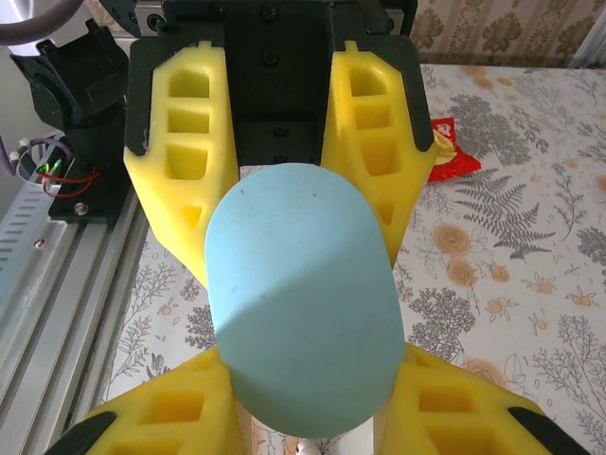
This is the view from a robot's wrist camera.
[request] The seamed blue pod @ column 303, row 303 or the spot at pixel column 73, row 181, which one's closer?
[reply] seamed blue pod @ column 303, row 303
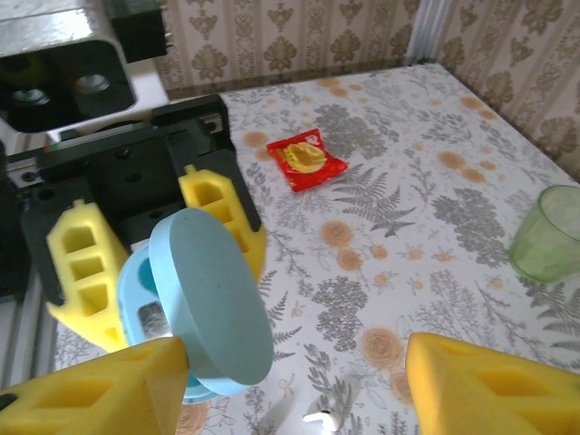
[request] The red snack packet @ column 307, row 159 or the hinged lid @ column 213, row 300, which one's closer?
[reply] hinged lid
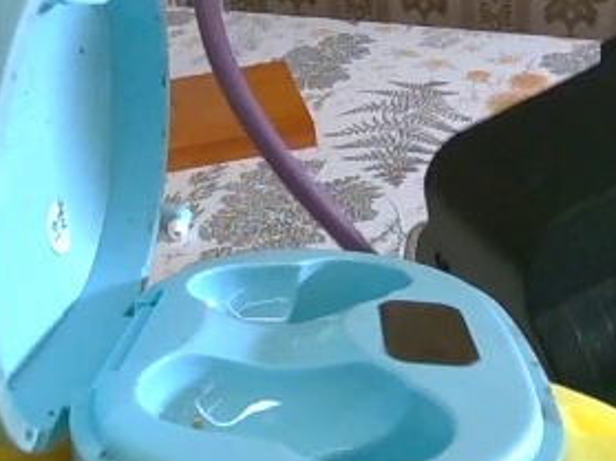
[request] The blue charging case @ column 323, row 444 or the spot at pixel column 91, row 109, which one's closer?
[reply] blue charging case @ column 323, row 444
